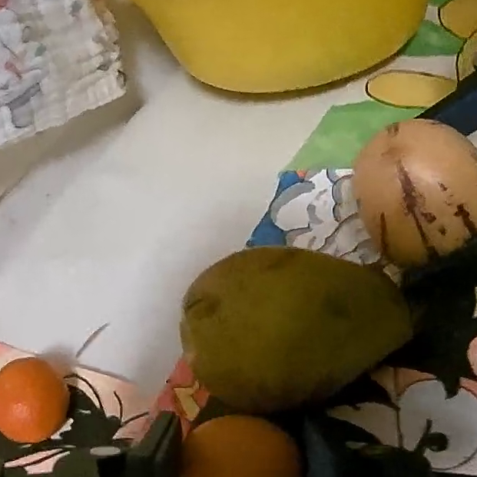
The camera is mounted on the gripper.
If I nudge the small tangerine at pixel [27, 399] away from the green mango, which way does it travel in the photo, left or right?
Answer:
left
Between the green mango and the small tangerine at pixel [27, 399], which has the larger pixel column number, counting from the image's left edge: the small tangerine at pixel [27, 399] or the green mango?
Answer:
the green mango
